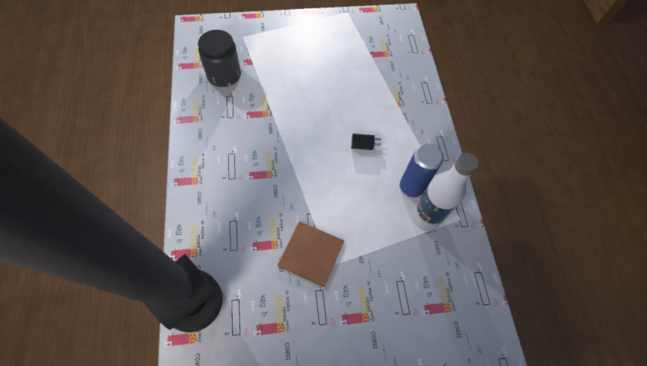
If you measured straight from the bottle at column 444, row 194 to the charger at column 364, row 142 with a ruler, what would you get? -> It's about 9.5 inches.
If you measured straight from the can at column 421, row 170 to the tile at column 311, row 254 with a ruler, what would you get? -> It's about 10.1 inches.
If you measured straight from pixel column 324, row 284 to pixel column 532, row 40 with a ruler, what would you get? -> It's about 70.2 inches.
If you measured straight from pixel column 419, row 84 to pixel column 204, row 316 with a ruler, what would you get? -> It's about 27.0 inches.
